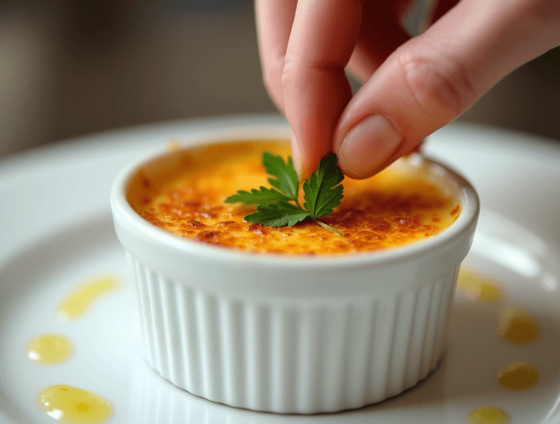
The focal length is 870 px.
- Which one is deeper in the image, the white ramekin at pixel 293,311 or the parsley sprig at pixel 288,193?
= parsley sprig
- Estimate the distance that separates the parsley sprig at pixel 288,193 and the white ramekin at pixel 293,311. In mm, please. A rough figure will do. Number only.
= 43
